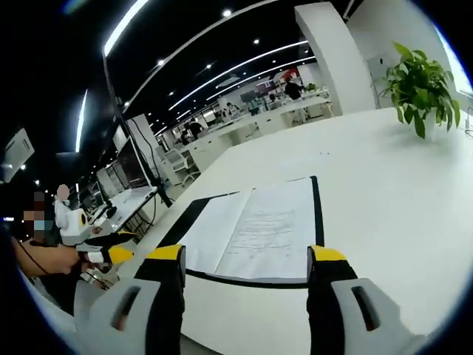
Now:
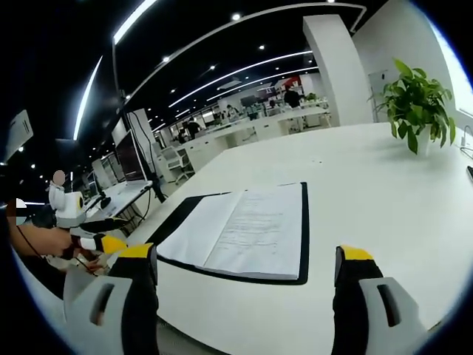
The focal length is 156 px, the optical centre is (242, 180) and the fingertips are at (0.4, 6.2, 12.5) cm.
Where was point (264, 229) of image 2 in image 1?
[276, 230]
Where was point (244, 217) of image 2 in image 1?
[255, 218]
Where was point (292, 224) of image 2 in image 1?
[305, 223]
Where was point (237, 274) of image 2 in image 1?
[250, 279]
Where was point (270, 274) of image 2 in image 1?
[285, 278]
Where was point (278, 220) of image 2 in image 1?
[290, 218]
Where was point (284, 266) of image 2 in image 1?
[299, 269]
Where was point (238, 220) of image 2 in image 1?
[248, 221]
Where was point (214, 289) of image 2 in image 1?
[225, 296]
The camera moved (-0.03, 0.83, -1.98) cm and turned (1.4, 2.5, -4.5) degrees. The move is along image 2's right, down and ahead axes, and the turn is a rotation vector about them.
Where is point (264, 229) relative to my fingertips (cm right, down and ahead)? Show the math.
Match in image 1: (276, 230)
Lens distortion: small
With the camera's turn undone = (276, 230) rotated by (-1.4, -2.5, 4.5) degrees = (265, 236)
Disparity in y = 236 - 229 = 7 px, too small to triangulate
Estimated depth ≈ 32.6 cm
Right of the camera ≈ 4.8 cm
Down from the camera ≈ 10.6 cm
From the fingertips = (right, down, depth) - fingertips = (4.8, 10.6, 32.6) - (0.4, 6.2, 12.5) = (4.4, 4.4, 20.1) cm
Would the fingertips close on that exact spot? no
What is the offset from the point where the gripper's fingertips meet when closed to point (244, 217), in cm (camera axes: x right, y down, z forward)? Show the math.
Match in image 1: (255, 218)
Lens distortion: small
With the camera's turn undone = (255, 218) rotated by (-1.4, -2.5, 4.5) degrees = (245, 223)
Disparity in y = 223 - 217 = 6 px, too small to triangulate
Estimated depth ≈ 38.8 cm
Right of the camera ≈ 0.6 cm
Down from the camera ≈ 9.4 cm
From the fingertips = (right, down, depth) - fingertips = (0.6, 9.4, 38.8) - (0.4, 6.2, 12.5) = (0.2, 3.2, 26.3) cm
Would the fingertips close on that exact spot? no
